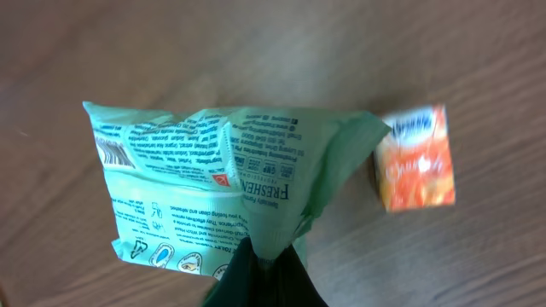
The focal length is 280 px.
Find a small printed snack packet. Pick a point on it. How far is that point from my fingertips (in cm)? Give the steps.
Where the fingertips would meet: at (270, 253), depth: about 9.5 cm
Small printed snack packet: at (414, 167), depth: about 20.5 cm
Forward = object depth - fingertip depth = 20.5 - 9.5 = 11.0 cm
Right of the fingertips: about 10.7 cm
Down from the fingertips: about -2.3 cm
Total distance = sqrt(forward^2 + right^2 + down^2) = sqrt(11.0^2 + 10.7^2 + (-2.3)^2) = 15.5 cm
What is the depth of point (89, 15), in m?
0.254
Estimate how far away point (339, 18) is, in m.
0.224
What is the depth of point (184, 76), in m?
0.250
